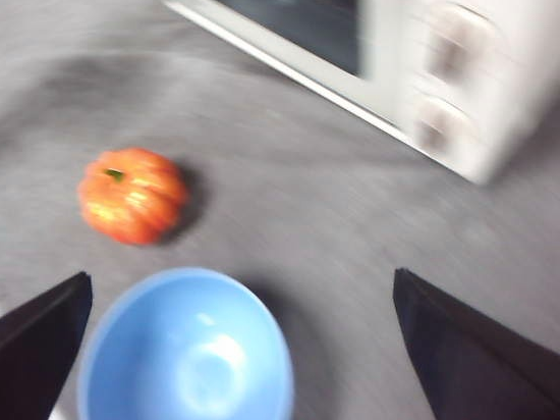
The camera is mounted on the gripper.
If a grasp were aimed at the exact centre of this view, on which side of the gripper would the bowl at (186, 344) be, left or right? left
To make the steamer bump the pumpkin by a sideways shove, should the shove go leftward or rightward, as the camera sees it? leftward
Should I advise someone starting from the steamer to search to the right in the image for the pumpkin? no
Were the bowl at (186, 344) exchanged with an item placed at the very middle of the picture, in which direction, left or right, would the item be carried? left
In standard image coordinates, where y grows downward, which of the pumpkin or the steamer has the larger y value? the pumpkin
